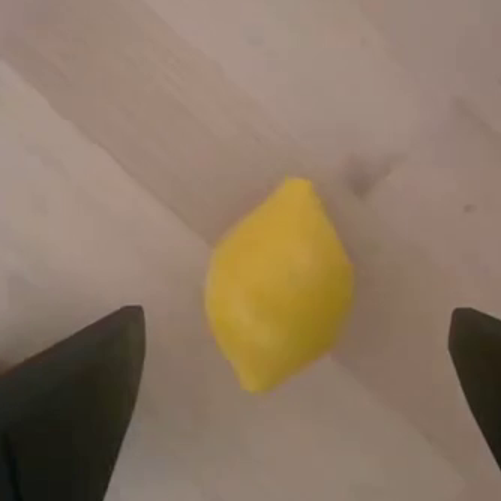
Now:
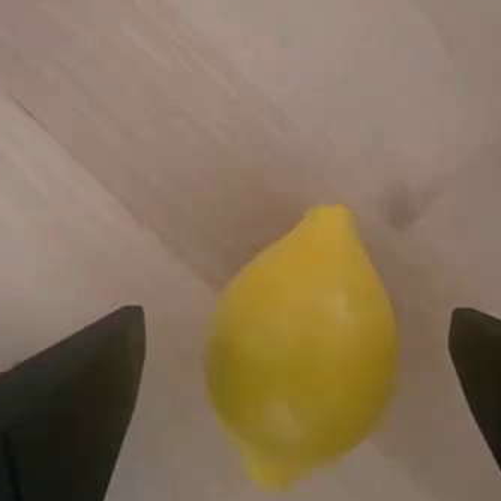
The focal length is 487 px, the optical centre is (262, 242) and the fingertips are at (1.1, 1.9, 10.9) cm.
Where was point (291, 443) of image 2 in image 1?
[271, 355]
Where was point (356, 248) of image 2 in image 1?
[318, 212]
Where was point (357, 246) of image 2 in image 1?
[319, 211]
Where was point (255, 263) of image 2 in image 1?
[240, 224]
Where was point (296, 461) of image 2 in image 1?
[275, 369]
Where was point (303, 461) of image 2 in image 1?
[281, 369]
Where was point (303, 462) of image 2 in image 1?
[281, 370]
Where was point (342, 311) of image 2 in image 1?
[308, 264]
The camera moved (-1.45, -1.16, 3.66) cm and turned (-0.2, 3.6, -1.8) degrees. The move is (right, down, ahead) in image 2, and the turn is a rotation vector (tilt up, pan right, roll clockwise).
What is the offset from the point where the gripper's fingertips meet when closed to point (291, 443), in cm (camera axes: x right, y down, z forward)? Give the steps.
In image 1: (271, 355)
Lens distortion: small
Corrected for the turn = (271, 355) rotated by (0.2, -3.6, 1.8) degrees = (237, 353)
Parallax in y = 353 - 443 = -90 px
Pixels from centre = 353 - 242 = 111 px
Depth = (focal length * move down - pixels from centre * move ahead) / parallax = (487 * (-1.16) - 111 * 3.66) / (-90) = (-564.92 - 406.26) / (-90) = -971.18 / (-90) = 10.8 cm
Right of the camera = (x - centre x) * depth / focal length = (291 - 262) * 10.8 / 487 = 0.6 cm
Down from the camera = (y - centre y) * depth / focal length = (443 - 242) * 10.8 / 487 = 4.5 cm
Offset = (right, down, depth) - fingertips = (0.6, 4.5, 10.8) - (1.1, 1.9, 10.9) = (-0.5, 2.6, -0.1) cm
Is that point where the fingertips would close? no
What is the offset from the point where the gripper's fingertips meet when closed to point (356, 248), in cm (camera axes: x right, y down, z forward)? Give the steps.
In image 1: (318, 212)
Lens distortion: small
Corrected for the turn = (318, 212) rotated by (0.2, -3.6, 1.8) degrees = (288, 212)
Parallax in x = 288 - 356 = -68 px
Pixels from centre = 288 - 262 = 26 px
Depth = (focal length * move right - pixels from centre * move ahead) / parallax = (487 * (-1.45) - 26 * 3.66) / (-68) = (-706.15 - 95.16) / (-68) = -801.31 / (-68) = 11.8 cm
Right of the camera = (x - centre x) * depth / focal length = (356 - 262) * 11.8 / 487 = 2.3 cm
Down from the camera = (y - centre y) * depth / focal length = (248 - 242) * 11.8 / 487 = 0.1 cm
Offset = (right, down, depth) - fingertips = (2.3, 0.1, 11.8) - (1.1, 1.9, 10.9) = (1.2, -1.8, 0.9) cm
Is that point where the fingertips would close? maybe
